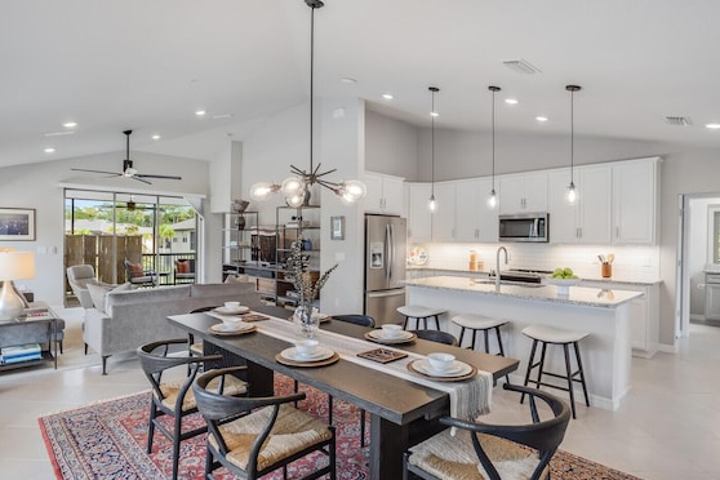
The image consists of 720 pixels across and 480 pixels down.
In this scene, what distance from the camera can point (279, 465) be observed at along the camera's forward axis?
1.97 m

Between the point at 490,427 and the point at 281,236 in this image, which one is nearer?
the point at 490,427

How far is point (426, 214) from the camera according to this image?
24.4 feet

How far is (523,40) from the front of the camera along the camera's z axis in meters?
3.14

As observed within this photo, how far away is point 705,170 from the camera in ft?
17.5

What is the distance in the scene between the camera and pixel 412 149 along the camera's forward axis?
25.6ft

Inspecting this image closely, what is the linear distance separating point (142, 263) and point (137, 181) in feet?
6.07

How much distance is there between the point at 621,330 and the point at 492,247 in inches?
130

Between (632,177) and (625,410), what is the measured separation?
3213mm

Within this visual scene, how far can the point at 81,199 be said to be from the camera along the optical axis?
8.79 meters

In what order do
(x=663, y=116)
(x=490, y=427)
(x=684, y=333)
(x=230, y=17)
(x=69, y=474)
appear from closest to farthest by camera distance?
(x=490, y=427), (x=69, y=474), (x=230, y=17), (x=663, y=116), (x=684, y=333)

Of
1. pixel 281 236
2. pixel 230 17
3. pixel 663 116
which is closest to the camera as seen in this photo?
pixel 230 17

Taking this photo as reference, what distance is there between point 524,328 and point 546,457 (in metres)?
2.51

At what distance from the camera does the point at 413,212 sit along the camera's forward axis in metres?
7.41

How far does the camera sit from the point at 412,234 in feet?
24.2

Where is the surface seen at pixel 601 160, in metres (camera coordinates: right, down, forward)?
(3.27, -1.07, 5.86)

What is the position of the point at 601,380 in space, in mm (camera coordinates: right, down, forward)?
(2106, 1220, 3712)

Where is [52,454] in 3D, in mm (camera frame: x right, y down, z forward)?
(-2010, 1405, 2763)

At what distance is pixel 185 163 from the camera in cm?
994

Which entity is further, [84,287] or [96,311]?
[84,287]

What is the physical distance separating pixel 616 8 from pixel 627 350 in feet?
9.78

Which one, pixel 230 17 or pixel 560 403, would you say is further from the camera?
pixel 230 17

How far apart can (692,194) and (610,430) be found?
12.3 ft
